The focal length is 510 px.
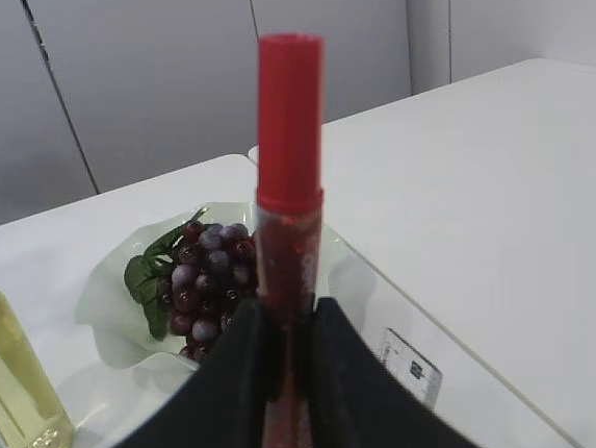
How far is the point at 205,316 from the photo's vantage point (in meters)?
0.390

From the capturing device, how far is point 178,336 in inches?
15.55

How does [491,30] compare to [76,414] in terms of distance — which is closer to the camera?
[76,414]

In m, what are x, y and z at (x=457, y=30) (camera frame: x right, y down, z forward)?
(0.359, -0.436, 1.149)

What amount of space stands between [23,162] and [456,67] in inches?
37.80

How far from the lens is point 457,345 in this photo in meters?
0.384

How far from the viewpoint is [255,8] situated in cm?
107.2

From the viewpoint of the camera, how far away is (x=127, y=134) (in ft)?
3.459

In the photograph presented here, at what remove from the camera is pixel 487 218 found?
52.3cm

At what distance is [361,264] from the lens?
0.487 m

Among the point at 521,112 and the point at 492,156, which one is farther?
the point at 521,112

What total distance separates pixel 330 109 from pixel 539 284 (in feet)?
2.936

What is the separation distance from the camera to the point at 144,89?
1.033 m

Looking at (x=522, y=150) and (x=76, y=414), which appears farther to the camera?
(x=522, y=150)

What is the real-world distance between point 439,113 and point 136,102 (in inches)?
23.85

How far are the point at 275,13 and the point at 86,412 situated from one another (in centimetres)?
93.5

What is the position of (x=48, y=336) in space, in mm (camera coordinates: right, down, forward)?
(-225, 101, 464)
